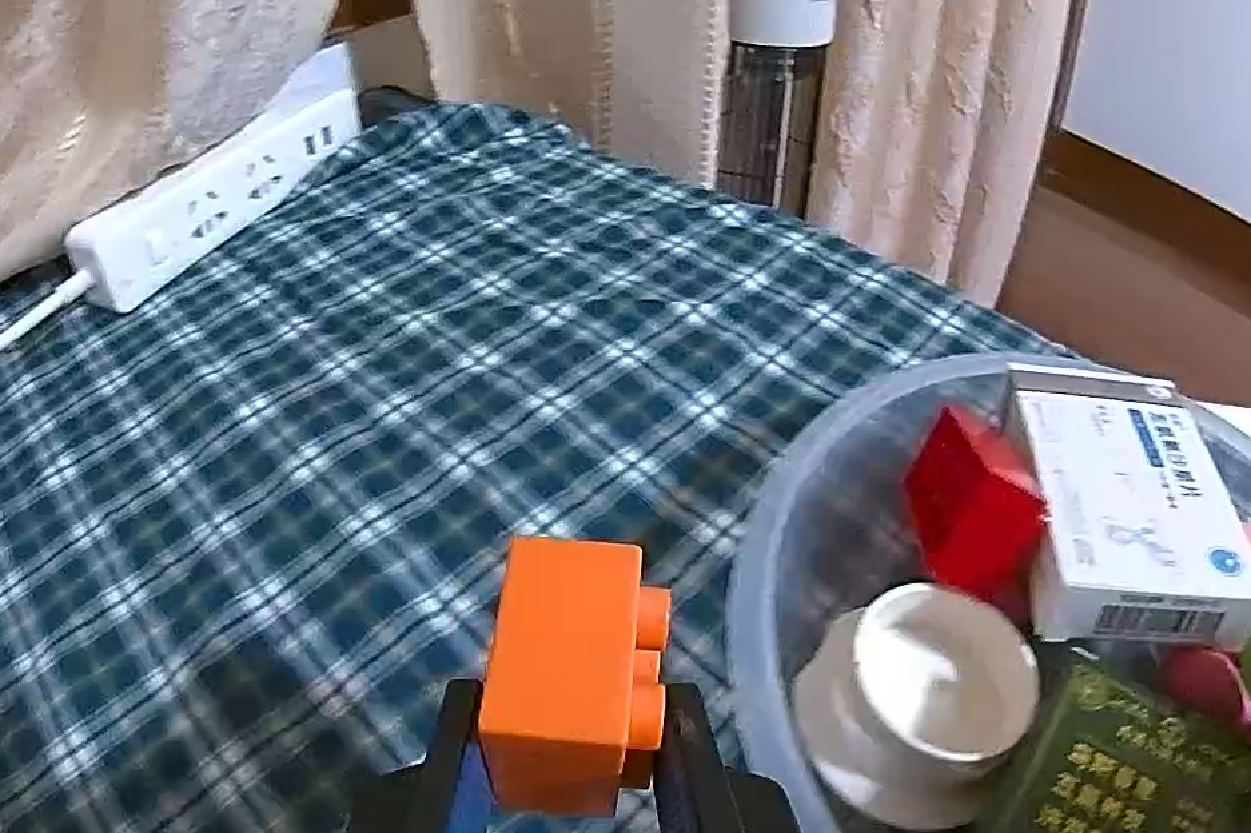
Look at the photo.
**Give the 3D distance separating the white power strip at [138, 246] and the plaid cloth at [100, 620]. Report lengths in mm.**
approx. 201 mm

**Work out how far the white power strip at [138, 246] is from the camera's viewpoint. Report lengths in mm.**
approx. 339 mm

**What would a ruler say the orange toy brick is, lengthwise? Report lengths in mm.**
approx. 39 mm

